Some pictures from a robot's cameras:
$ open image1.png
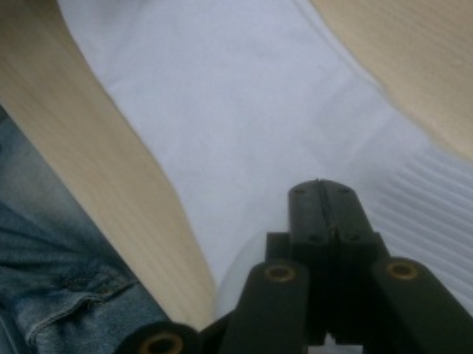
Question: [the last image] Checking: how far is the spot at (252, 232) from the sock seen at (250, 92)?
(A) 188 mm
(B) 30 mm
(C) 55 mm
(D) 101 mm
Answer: C

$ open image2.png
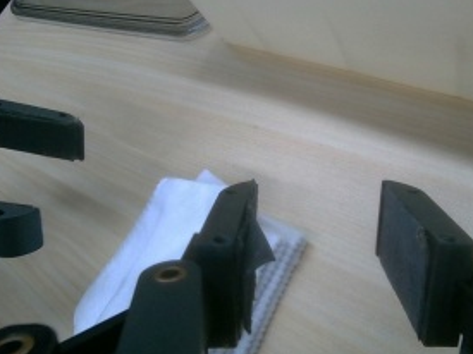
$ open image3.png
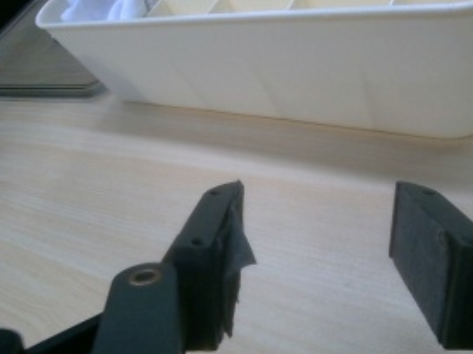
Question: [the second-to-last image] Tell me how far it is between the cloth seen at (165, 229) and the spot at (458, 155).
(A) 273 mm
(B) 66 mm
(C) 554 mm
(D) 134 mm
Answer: D

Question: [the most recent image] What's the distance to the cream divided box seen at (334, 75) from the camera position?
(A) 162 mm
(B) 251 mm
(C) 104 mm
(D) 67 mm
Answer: A

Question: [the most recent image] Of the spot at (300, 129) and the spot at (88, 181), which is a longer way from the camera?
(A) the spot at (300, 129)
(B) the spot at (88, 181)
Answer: B

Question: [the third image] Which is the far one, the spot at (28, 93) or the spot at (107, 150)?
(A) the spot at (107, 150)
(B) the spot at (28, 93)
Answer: B

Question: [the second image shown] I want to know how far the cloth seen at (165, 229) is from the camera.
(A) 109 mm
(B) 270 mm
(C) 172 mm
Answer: C

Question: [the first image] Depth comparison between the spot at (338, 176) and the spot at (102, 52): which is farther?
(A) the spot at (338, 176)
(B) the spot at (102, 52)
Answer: B

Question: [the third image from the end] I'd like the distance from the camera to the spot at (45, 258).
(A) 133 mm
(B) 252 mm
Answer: B

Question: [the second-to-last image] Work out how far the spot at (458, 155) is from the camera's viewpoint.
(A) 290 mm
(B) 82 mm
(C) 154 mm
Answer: C

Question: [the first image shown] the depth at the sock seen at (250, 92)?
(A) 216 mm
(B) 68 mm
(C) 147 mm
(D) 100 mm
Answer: C

